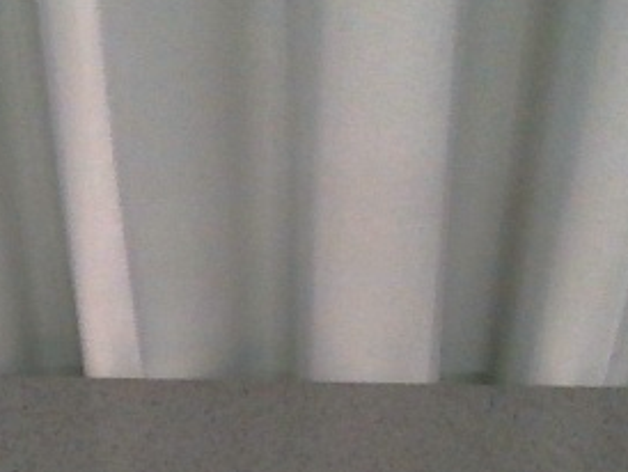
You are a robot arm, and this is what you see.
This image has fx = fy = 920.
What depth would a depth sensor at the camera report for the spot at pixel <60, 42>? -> roughly 21.6 in
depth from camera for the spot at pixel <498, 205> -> roughly 25.9 in
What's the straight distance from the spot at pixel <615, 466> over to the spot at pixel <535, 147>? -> roughly 8.5 in
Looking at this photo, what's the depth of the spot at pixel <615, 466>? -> roughly 22.3 in
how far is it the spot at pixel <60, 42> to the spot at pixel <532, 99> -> roughly 12.0 in
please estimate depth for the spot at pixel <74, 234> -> roughly 23.9 in
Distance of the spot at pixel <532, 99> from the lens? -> roughly 24.6 in
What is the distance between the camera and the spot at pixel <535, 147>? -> roughly 25.0 in
